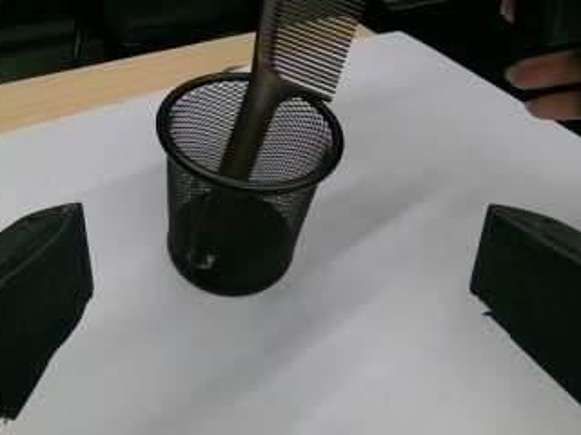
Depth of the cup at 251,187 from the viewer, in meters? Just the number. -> 0.165
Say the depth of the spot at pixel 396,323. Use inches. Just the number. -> 9.9
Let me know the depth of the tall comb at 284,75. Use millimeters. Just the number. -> 207
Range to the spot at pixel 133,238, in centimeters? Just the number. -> 24.9
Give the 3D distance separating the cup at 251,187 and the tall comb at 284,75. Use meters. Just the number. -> 0.076
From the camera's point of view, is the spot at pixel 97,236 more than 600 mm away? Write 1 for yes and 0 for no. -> 0
